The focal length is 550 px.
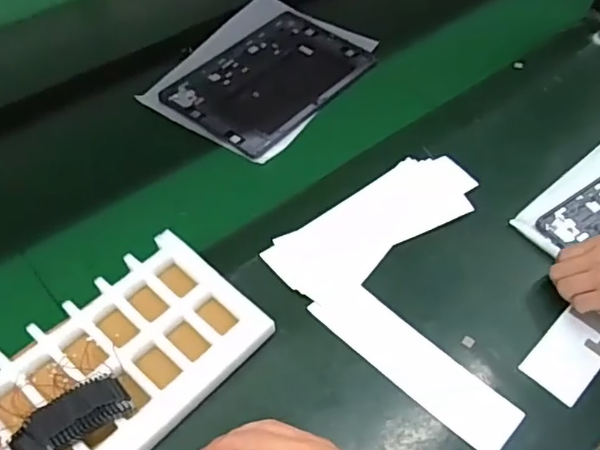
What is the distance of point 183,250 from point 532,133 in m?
0.459

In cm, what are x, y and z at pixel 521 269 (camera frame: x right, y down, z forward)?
(23.1, 4.8, 55.9)

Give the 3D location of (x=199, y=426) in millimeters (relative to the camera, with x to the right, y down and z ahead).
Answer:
(-84, 172, 457)

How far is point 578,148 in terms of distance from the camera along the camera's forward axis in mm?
679

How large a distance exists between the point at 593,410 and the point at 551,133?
1.219 ft

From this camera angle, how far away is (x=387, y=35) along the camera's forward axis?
3.567 feet

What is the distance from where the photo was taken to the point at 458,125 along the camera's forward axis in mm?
701

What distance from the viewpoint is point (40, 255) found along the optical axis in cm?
57.8

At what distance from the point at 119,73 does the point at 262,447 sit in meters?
0.540

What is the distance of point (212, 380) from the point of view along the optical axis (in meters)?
0.469

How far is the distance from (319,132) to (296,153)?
5.9 centimetres

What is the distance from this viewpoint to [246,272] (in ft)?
1.813

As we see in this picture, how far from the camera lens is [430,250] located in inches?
22.46

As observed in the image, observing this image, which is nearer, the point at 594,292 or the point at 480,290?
the point at 594,292

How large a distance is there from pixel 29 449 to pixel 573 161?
2.103 ft

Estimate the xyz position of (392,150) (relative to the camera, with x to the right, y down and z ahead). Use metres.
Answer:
(0.111, -0.083, 0.656)

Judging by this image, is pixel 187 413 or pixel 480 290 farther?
pixel 480 290

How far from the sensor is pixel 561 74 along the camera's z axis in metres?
0.760

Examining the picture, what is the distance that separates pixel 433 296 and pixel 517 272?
0.095 meters

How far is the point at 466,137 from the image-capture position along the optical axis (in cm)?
69.1
